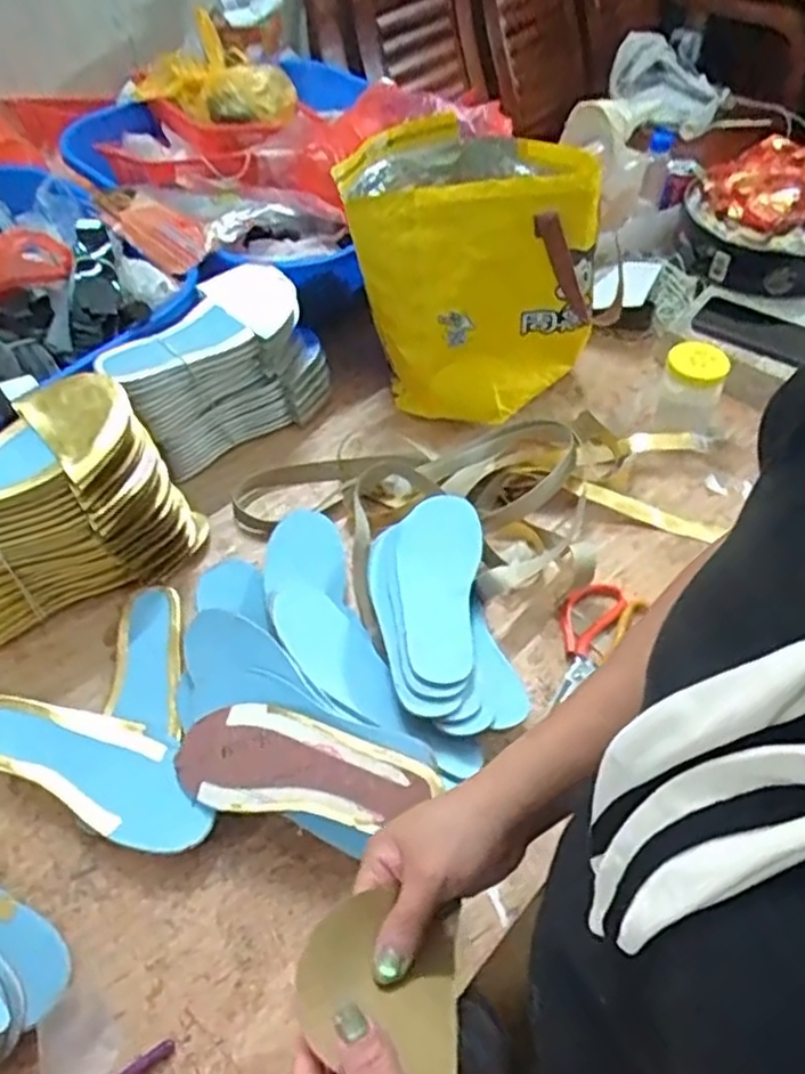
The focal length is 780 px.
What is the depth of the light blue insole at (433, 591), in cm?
79.6
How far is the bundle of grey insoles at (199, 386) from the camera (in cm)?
96.8
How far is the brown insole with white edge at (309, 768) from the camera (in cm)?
64.7
